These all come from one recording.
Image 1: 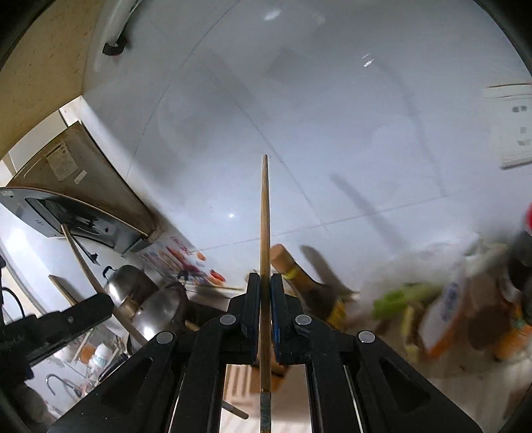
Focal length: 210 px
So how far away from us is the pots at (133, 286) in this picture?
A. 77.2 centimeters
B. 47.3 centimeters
A

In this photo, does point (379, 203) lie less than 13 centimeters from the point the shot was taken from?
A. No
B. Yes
A

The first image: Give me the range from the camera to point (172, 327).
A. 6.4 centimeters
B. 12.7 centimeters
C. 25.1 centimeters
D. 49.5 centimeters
D

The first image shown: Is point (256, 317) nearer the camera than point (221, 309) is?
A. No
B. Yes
B

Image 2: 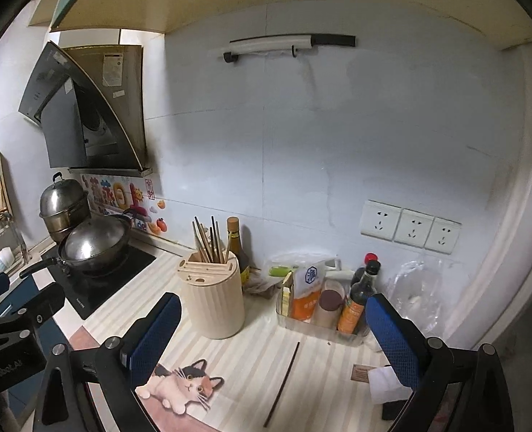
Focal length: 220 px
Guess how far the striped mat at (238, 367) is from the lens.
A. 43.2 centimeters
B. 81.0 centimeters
A

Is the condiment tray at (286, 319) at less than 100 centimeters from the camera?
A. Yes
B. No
A

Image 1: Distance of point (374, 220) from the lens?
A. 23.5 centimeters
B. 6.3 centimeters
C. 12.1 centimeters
A

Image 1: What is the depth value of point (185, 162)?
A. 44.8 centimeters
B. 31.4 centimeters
B

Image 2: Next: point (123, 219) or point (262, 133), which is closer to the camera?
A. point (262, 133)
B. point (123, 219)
A

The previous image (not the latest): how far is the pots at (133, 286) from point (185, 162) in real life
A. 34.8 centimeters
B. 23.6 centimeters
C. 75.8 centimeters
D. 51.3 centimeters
C

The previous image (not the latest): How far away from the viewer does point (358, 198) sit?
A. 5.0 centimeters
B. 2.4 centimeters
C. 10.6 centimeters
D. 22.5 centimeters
D

